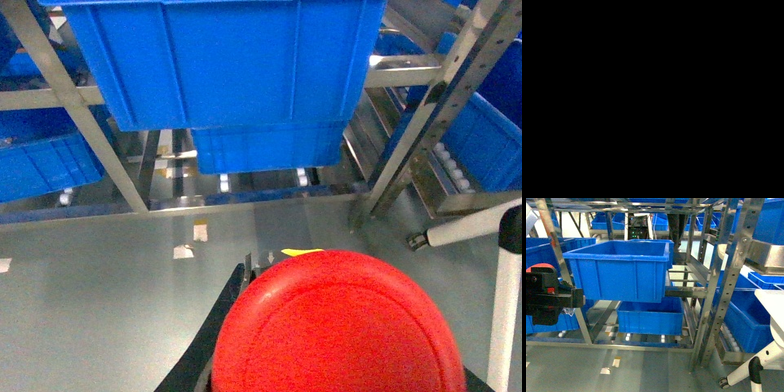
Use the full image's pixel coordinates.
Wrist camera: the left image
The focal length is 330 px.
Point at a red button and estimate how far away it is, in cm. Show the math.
Pixel: (339, 328)
Opposite edges: (224, 321), (445, 321)
Size in the image = 445 - 224 = 221 px
Actual size ~ 4.3 cm
Distance from the camera = focal length * actual size / size in the image = 330 * 4.3 / 221 = 6.4 cm
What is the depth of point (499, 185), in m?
0.795
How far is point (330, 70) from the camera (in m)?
0.384
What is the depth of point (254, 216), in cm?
116.5
